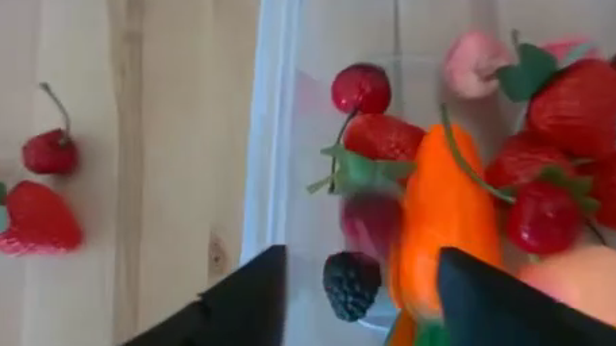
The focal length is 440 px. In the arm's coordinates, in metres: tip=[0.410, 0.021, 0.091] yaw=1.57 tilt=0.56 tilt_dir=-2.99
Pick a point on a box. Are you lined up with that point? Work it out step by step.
Box: at (509, 306)
Where the gripper would land: (366, 269)
Gap right in the picture ~ 0.024 m
Gap up in the picture ~ -0.008 m
Picture right, in the arm's axes = (cos(yaw), sin(yaw)) = (cos(1.57), sin(1.57)) = (0.001, 1.000)
Picture up, in the arm's axes = (-sin(yaw), cos(yaw)) = (-1.000, 0.001)
Move = gap right * picture right + gap up * picture up = 0.024 * (0.001, 1.000) + (-0.008) * (-1.000, 0.001) = (0.008, 0.024) m
New position = tip + move = (0.410, 0.021) + (0.008, 0.024) = (0.418, 0.045) m
Distance to move = sqrt(0.008**2 + 0.024**2) = 0.025 m
Lined up (within 0.02 m)? 0.025 >= 0.02, so no
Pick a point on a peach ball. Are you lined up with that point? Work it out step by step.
Peach ball: at (603, 284)
Where the gripper would land: (366, 269)
Gap right in the picture ~ 0.072 m
Gap up in the picture ~ -0.006 m
Picture right, in the arm's axes = (cos(yaw), sin(yaw)) = (cos(1.57), sin(1.57)) = (0.001, 1.000)
Picture up, in the arm's axes = (-sin(yaw), cos(yaw)) = (-1.000, 0.001)
Move = gap right * picture right + gap up * picture up = 0.072 * (0.001, 1.000) + (-0.006) * (-1.000, 0.001) = (0.006, 0.072) m
New position = tip + move = (0.410, 0.021) + (0.006, 0.072) = (0.416, 0.093) m
Distance to move = sqrt(0.006**2 + 0.072**2) = 0.072 m
Lined up (within 0.02 m)? 0.072 >= 0.02, so no
